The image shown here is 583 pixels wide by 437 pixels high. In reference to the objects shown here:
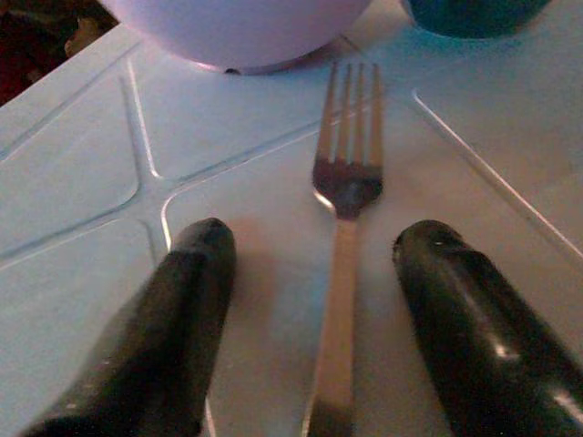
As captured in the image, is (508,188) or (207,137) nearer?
(508,188)

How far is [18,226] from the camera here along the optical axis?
4.67 inches

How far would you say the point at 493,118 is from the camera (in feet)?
0.44

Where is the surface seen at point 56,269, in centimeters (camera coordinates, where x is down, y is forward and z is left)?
(1.7, 10.9, 7.0)

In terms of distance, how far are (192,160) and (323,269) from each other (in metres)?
0.06

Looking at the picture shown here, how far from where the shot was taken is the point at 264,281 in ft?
0.33

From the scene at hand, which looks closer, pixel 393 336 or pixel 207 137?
pixel 393 336

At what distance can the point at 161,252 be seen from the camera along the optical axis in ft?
0.36

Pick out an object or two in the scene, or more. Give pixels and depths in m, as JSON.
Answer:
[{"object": "fork", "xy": [339, 272], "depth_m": 0.100}]

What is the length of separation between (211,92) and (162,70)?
0.03 m

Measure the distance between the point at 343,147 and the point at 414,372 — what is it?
7.6 centimetres

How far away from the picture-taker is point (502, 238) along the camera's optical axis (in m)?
0.10

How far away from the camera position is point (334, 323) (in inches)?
3.56

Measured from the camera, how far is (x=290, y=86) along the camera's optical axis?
0.15m

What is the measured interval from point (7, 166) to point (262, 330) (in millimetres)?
115

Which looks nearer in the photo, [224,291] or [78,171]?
[224,291]

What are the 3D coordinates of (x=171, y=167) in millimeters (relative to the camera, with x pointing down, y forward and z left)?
(-16, 131, 43)

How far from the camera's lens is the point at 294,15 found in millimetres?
122
